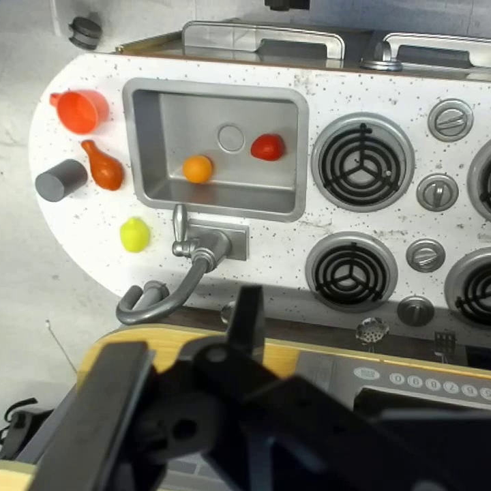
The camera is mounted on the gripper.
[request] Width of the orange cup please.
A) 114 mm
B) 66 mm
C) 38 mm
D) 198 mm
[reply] B
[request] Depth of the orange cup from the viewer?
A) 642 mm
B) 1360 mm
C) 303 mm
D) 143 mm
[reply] A
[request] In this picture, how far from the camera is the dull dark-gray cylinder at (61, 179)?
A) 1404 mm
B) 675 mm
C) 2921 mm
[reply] B
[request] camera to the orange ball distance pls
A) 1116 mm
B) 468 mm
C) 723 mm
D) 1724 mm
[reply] C
